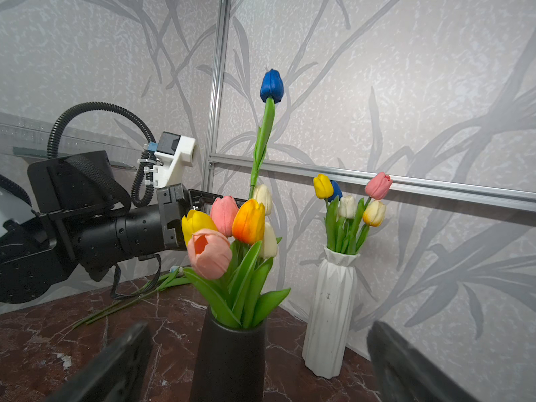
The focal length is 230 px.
[request] If I'm looking through this camera, how far away is the yellow tulip near (197,221)? [mm] A rough figure will do.
[reply] The yellow tulip near (197,221) sits about 211 millimeters away.
[request] What's farther from the viewpoint: the white vase near (331,309) or the black vase near (230,357)?
[reply] The white vase lies farther out.
[request] What would a ruler say the white vase near (331,309) is, lengthwise? [mm] A rough figure will do.
[reply] I'd say 239 millimeters.
